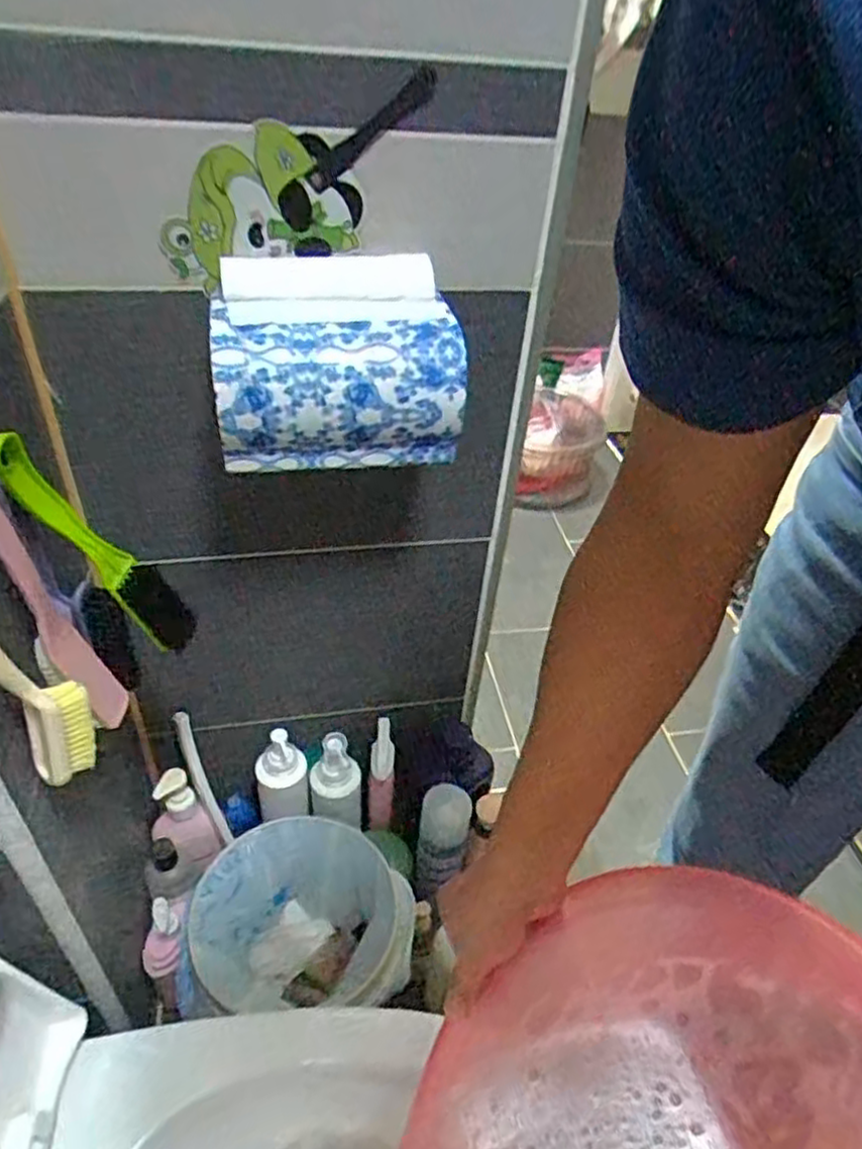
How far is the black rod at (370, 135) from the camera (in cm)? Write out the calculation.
Edges: (310, 186), (437, 74)
Actual size ≈ 13.2 cm
Size in the image = √((437 - 310)² + (186 - 74)²) = 169 px
Focal length ≈ 720 px
Depth = focal length · actual size / size in the image = 720 · 13.2 / 169 = 56.2 cm
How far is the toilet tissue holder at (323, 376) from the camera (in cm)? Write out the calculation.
Edges: (210, 362), (469, 364)
Actual size ≈ 22.2 cm
Size in the image = √((469 - 210)² + (364 - 362)²) = 259 px
Depth = focal length · actual size / size in the image = 720 · 22.2 / 259 = 61.7 cm
